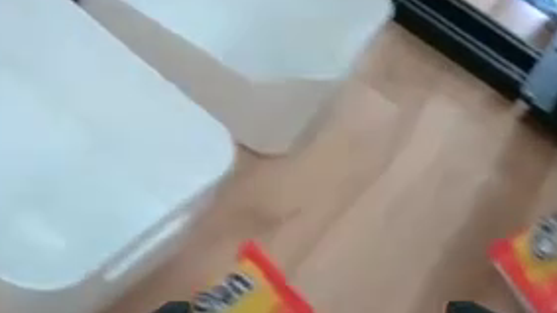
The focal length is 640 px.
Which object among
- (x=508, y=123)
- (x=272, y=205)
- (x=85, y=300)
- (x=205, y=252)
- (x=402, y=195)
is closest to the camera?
(x=85, y=300)

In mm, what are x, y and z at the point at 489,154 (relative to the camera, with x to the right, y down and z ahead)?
(178, -1, 547)

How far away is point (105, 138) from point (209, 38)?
146mm

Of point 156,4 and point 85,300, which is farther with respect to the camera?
point 156,4

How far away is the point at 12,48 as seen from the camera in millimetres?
406

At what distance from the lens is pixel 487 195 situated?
0.509m

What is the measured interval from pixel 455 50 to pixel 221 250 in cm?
34.7

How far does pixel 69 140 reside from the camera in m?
0.400

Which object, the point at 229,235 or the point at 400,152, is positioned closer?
the point at 229,235

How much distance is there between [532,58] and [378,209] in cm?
28.4

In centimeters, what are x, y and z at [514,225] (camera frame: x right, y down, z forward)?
(18.3, 5.4, 49.6)

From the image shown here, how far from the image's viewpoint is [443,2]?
0.662m

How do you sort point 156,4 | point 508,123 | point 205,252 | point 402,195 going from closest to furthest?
1. point 205,252
2. point 402,195
3. point 156,4
4. point 508,123

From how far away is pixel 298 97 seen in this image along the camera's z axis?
1.349ft

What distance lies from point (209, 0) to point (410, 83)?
0.189 metres

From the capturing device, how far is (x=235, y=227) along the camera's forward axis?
40.8 centimetres

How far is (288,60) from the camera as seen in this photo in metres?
0.514

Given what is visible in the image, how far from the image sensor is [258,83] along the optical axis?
1.316 ft

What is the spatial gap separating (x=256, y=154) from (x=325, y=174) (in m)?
0.053

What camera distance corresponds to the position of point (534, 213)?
515 millimetres

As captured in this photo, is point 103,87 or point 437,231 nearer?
point 103,87

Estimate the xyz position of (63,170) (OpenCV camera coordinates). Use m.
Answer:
(-0.131, 0.009, 0.385)

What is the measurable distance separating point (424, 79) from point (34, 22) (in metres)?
0.345
